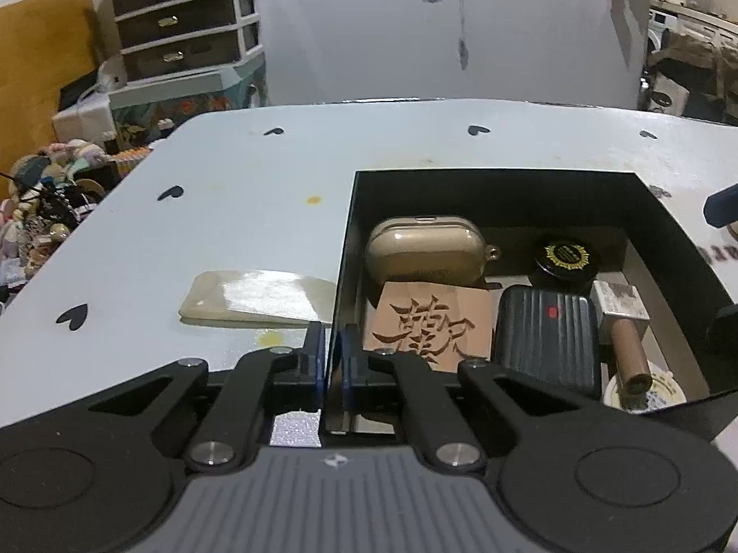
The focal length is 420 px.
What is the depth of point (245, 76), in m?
0.96
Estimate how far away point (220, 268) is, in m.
0.30
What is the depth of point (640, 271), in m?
0.22
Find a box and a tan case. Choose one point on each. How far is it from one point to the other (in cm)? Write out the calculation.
Box: at (514, 207), depth ≈ 25.7 cm
Tan case: at (439, 250), depth ≈ 23.6 cm
Difference in the image plane ≈ 6.4 cm
Depth difference = 25.7 − 23.6 = 2.1 cm
Distance = √(difference in the image plane² + depth difference²) = √(6.4² + 2.1²) = 6.7 cm
